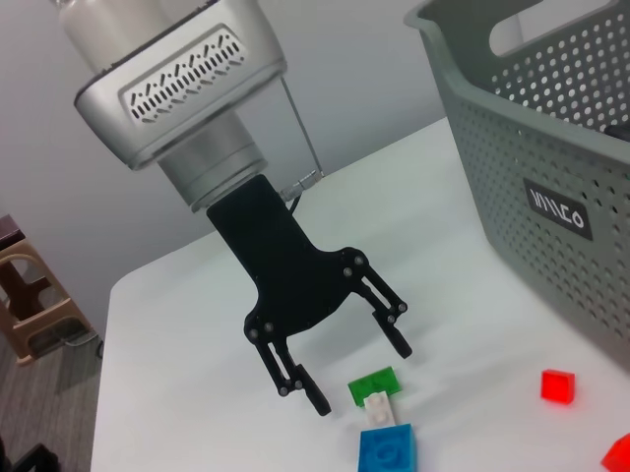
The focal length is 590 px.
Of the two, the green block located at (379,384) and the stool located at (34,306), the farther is the stool.
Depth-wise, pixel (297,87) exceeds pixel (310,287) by 15 inches.
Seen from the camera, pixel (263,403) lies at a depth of 17 inches.
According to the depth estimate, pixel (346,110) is 30 inches from the camera.
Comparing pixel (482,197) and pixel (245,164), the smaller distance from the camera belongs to pixel (245,164).
